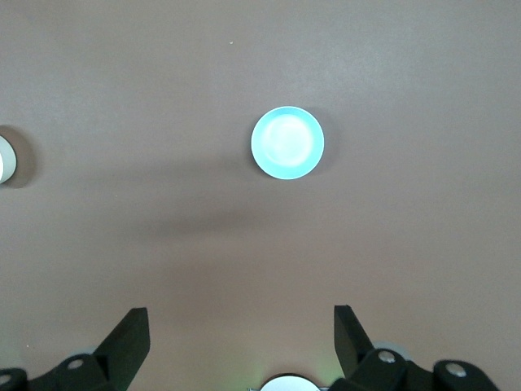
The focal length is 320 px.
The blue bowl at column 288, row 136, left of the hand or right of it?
Right.

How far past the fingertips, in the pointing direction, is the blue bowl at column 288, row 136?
40.6 centimeters.

